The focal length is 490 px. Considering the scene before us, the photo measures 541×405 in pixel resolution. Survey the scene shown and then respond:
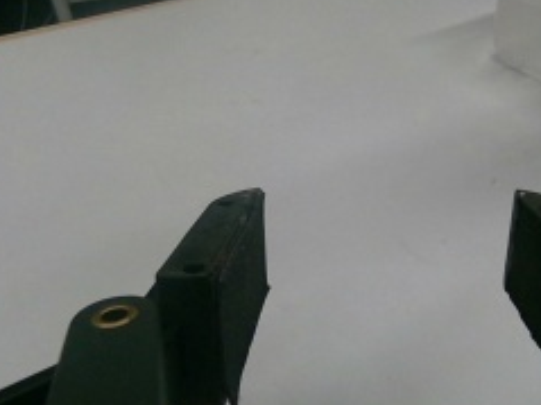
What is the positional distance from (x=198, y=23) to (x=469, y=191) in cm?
27.0

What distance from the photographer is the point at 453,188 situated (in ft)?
0.81

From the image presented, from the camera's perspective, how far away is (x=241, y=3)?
0.44 m

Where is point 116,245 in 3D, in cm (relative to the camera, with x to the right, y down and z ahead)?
(-6.8, 1.9, 23.4)

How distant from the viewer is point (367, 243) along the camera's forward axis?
0.22m

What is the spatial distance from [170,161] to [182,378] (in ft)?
0.69

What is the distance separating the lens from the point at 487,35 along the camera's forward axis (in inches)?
14.72

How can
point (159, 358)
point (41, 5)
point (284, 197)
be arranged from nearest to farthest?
point (159, 358) → point (284, 197) → point (41, 5)

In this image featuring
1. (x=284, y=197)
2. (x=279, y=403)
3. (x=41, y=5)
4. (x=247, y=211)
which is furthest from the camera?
(x=41, y=5)

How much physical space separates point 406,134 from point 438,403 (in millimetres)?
162

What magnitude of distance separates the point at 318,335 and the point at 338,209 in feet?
0.23

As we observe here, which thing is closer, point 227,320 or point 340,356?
point 227,320

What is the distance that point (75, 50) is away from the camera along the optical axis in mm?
383

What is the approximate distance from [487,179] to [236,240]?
0.675 ft

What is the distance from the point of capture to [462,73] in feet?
1.09

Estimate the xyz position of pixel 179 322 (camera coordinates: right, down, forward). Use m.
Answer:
(-0.013, 0.017, 0.074)

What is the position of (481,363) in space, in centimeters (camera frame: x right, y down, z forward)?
(7.9, 6.0, 17.5)

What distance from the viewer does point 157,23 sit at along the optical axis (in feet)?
1.35

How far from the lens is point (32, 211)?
10.04 inches

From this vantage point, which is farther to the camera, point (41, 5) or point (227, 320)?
point (41, 5)

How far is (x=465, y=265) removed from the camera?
209 mm

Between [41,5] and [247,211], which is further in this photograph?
[41,5]

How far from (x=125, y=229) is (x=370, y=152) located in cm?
13.3
